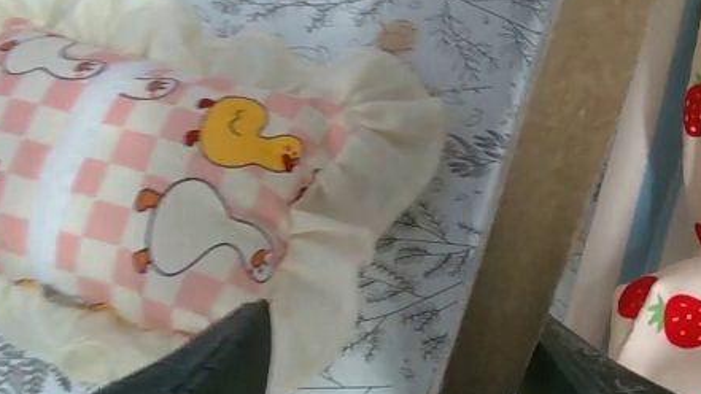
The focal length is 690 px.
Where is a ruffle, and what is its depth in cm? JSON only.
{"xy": [105, 10], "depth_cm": 35.1}
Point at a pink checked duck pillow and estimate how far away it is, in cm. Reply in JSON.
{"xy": [148, 189], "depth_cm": 28.5}
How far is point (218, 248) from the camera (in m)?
0.282
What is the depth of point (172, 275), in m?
0.277
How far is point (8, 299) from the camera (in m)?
0.310
